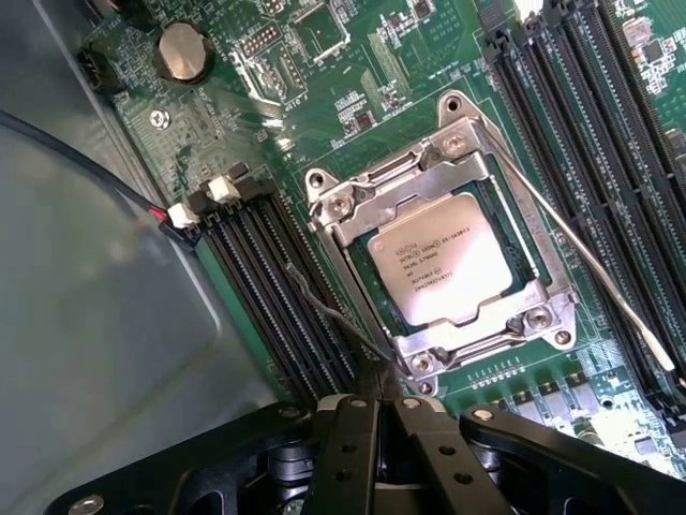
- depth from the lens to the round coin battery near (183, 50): 6.3 in
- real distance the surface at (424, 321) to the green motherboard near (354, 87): 3.6 in
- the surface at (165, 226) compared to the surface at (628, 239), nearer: the surface at (628, 239)
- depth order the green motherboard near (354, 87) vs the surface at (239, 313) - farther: the surface at (239, 313)
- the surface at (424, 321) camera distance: 6.3 in
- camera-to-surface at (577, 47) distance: 5.2 in
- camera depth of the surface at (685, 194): 5.4 in
